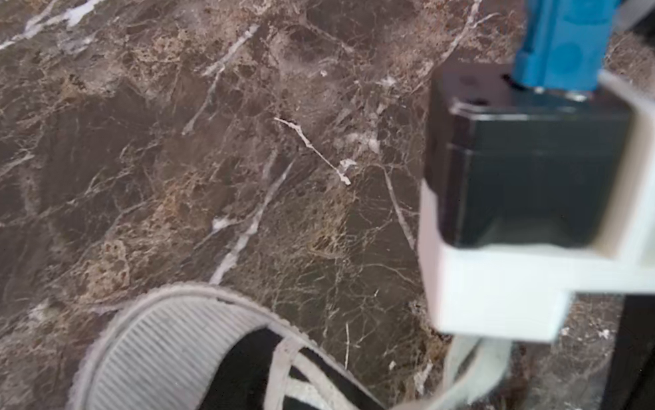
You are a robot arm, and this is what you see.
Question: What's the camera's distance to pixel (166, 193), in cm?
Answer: Looks like 23.3 centimetres.

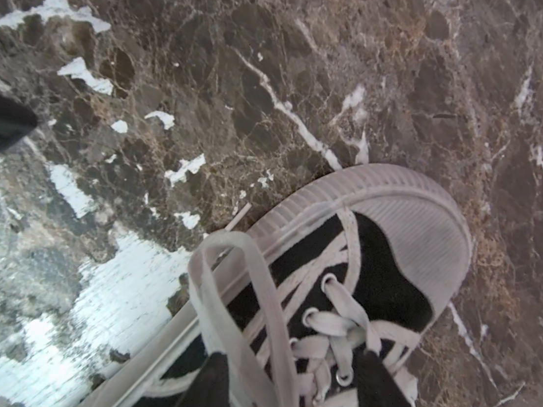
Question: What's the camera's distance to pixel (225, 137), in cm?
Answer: Looks like 16.7 centimetres.

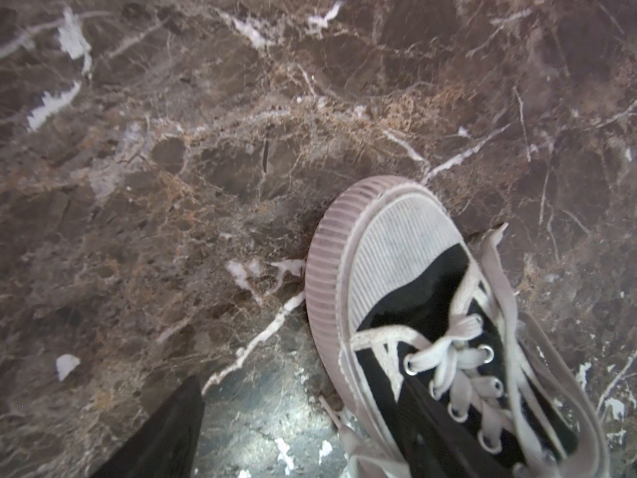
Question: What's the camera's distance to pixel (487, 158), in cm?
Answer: Looks like 20.7 centimetres.

